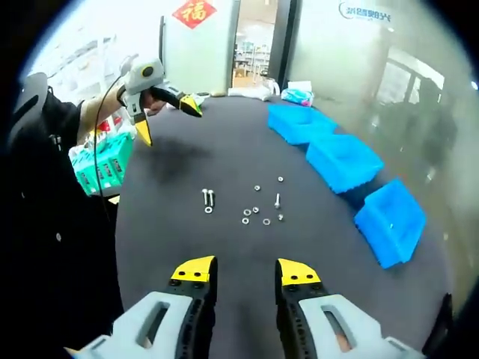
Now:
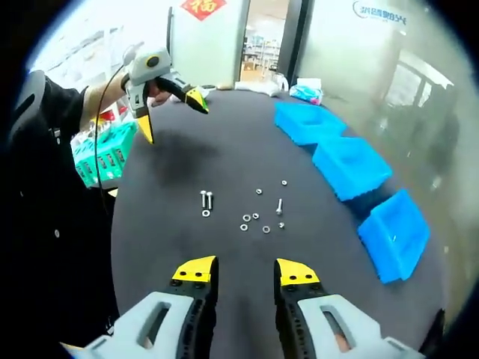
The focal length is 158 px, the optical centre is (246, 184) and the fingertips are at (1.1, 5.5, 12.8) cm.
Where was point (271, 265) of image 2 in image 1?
[272, 262]
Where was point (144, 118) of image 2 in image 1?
[142, 123]
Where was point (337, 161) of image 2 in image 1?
[330, 157]
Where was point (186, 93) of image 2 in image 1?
[180, 99]
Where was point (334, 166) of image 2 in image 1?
[327, 161]
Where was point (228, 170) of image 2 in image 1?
[226, 170]
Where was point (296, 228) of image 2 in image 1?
[294, 220]
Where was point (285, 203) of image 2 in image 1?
[282, 197]
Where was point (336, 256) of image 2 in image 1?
[335, 246]
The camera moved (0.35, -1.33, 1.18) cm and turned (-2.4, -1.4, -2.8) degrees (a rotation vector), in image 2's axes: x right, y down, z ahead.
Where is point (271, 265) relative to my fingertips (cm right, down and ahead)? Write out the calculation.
Match in image 1: (272, 262)
Lens distortion: too large to triangulate
Estimated depth: about 15.9 cm
Right of the camera: about 2.7 cm
Down from the camera: about 9.2 cm
Offset = (right, down, depth) - fingertips = (2.7, 9.2, 15.9) - (1.1, 5.5, 12.8) = (1.6, 3.7, 3.1) cm
Between the fingers? no
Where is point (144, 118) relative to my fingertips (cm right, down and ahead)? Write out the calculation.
Match in image 1: (142, 123)
Lens distortion: too large to triangulate
Estimated depth: about 18.9 cm
Right of the camera: about -15.5 cm
Down from the camera: about -10.0 cm
Offset = (right, down, depth) - fingertips = (-15.5, -10.0, 18.9) - (1.1, 5.5, 12.8) = (-16.6, -15.5, 6.1) cm
Between the fingers? no
